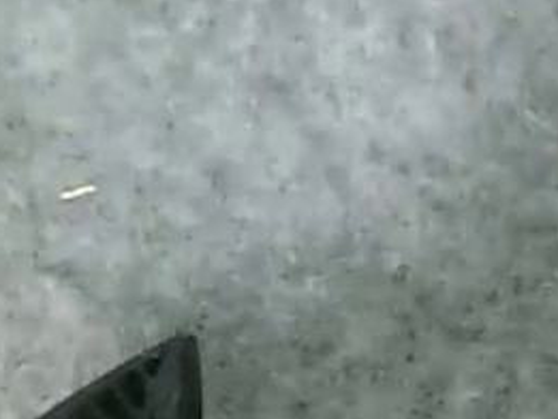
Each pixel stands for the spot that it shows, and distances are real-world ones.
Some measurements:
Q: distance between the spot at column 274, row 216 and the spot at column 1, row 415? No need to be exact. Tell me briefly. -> I'd say 43 millimetres.
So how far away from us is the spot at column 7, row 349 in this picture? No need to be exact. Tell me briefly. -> It's about 122 millimetres away.
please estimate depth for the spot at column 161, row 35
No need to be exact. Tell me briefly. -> Around 125 millimetres.
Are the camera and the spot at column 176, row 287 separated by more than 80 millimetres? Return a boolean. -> true
